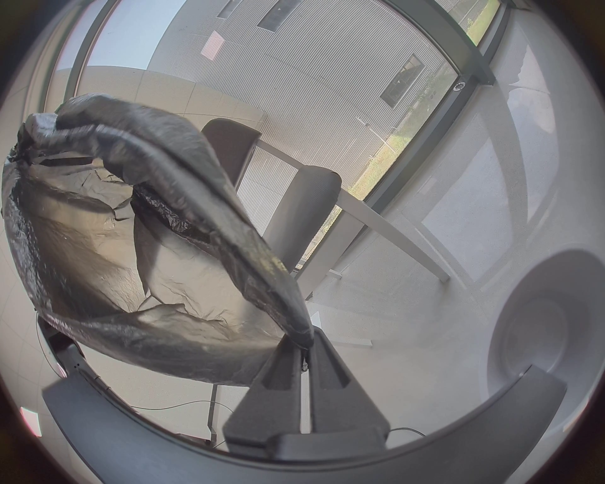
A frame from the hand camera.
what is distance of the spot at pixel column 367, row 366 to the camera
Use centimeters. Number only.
44.1
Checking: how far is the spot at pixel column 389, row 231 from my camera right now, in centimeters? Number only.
25.7
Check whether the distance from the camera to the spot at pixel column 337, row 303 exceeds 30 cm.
yes
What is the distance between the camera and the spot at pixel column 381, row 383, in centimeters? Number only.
36.8
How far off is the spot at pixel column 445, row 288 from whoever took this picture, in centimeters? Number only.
34.4
